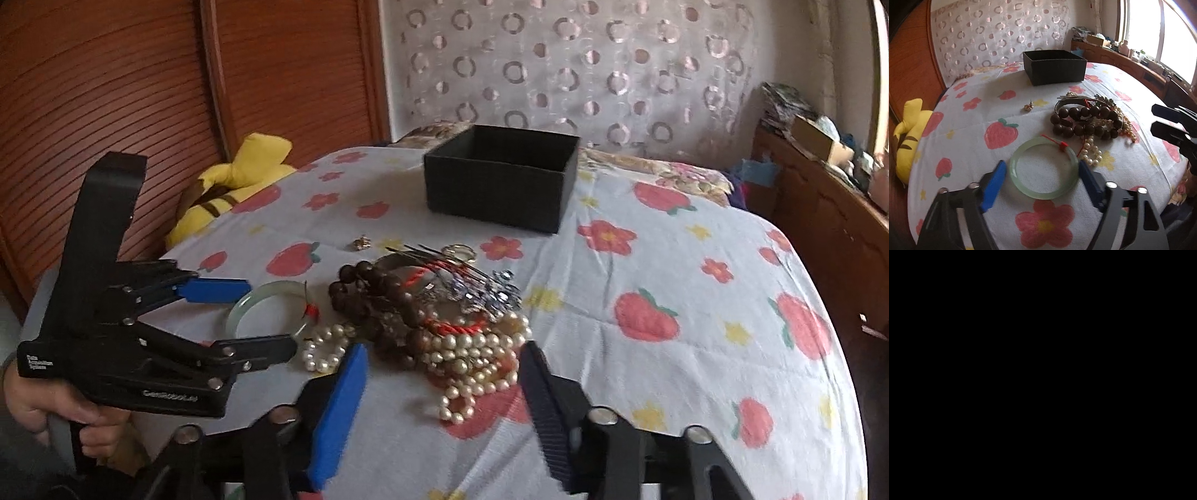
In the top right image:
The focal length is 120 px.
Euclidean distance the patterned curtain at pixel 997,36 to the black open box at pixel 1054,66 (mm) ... 1912
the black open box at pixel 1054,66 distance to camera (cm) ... 21.4
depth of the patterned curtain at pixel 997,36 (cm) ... 132.8
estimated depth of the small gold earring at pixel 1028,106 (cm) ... 18.4
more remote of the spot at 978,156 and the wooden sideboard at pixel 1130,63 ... wooden sideboard at pixel 1130,63
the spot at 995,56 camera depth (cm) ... 157.4
